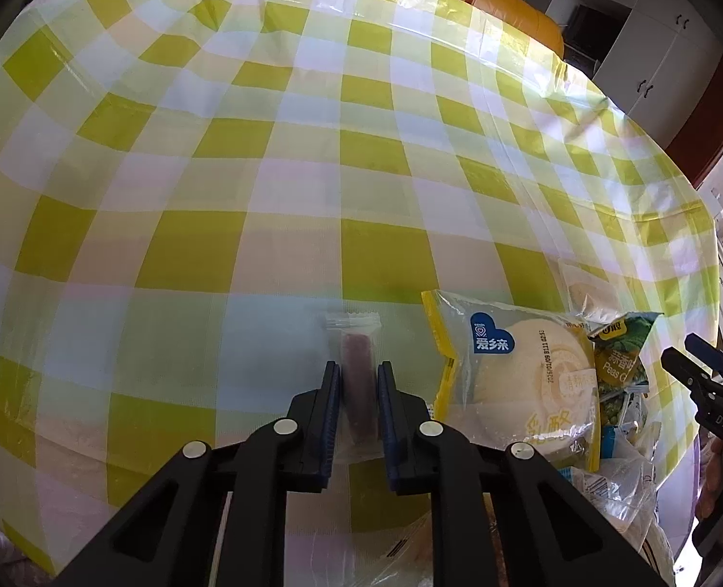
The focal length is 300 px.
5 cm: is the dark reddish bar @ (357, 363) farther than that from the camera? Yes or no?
yes
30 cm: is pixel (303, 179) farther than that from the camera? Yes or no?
no
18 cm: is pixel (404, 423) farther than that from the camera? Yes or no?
no
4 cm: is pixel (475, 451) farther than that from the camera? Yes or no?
yes
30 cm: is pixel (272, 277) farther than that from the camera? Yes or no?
no
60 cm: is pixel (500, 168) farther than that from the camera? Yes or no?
no
